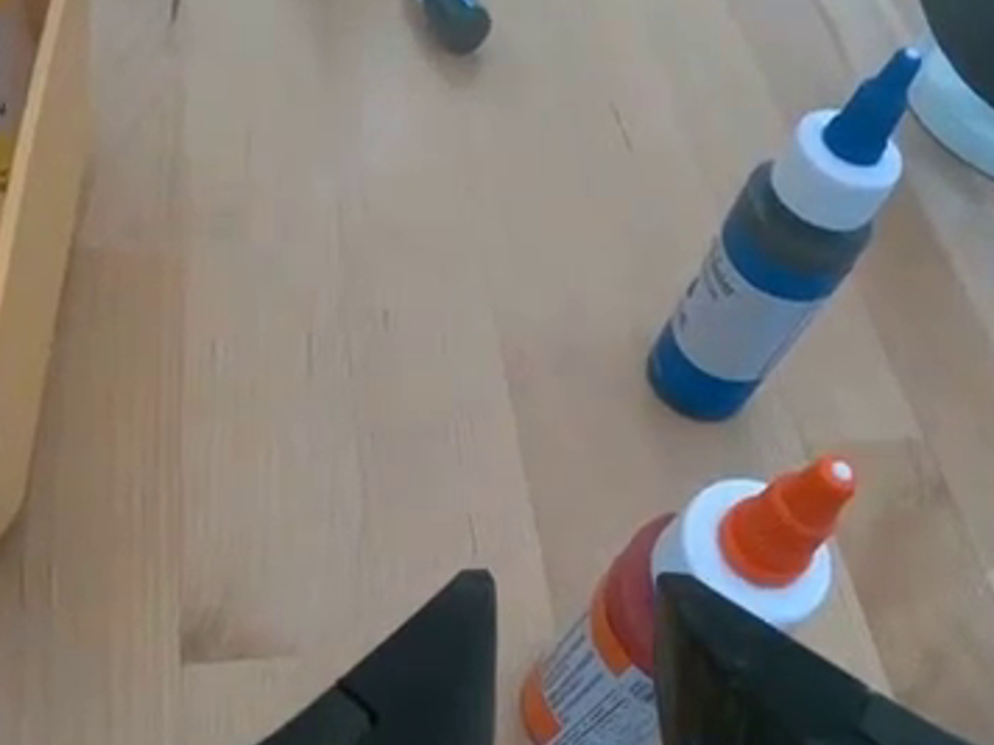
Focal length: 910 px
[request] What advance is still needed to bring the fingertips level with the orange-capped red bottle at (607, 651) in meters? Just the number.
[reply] 0.054
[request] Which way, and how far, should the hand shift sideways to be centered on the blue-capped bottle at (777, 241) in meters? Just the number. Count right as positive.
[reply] +0.057
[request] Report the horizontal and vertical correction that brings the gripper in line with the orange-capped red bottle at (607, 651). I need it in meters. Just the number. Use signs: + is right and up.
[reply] +0.010, -0.036
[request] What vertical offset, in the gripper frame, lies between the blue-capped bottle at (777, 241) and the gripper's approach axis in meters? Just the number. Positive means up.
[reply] +0.032
